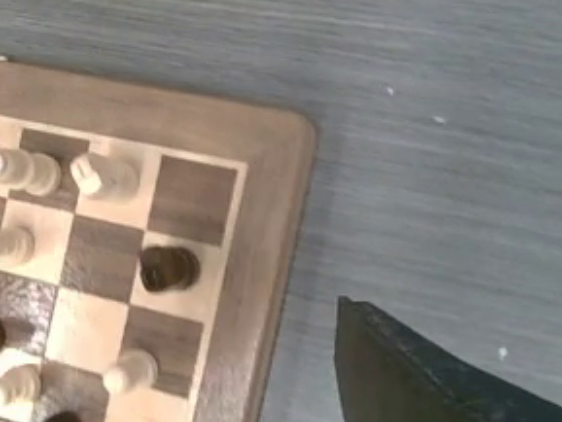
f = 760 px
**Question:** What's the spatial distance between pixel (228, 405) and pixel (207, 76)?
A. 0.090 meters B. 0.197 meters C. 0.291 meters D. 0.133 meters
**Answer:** D. 0.133 meters

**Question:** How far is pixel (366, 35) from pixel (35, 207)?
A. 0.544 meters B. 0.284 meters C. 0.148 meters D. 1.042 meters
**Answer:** C. 0.148 meters

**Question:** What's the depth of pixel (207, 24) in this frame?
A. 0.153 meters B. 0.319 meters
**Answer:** B. 0.319 meters

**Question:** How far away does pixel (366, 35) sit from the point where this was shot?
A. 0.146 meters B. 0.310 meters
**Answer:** B. 0.310 meters

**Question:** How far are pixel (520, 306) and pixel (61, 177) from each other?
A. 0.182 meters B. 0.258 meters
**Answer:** A. 0.182 meters

